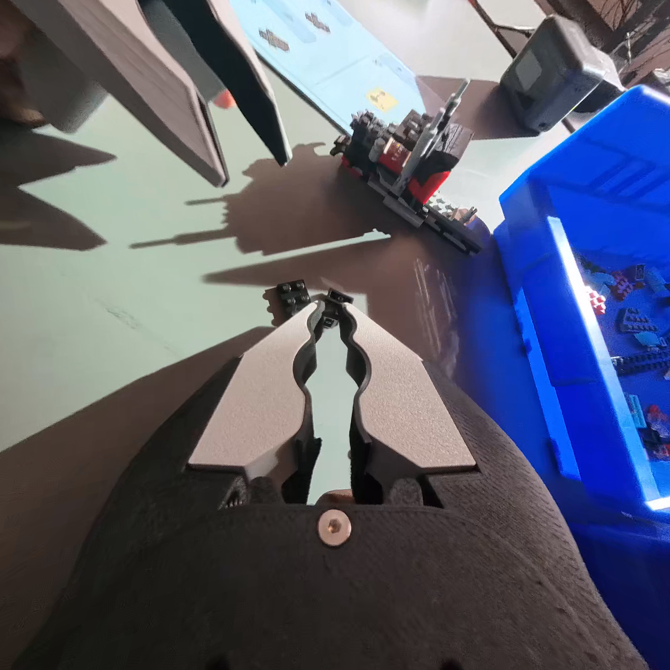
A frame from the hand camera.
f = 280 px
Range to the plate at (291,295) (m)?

0.160

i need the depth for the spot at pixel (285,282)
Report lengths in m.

0.165

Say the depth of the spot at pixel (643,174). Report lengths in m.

0.195

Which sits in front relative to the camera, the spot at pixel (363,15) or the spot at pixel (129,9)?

spot at pixel (129,9)

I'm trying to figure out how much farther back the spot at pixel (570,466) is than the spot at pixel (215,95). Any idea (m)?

0.042

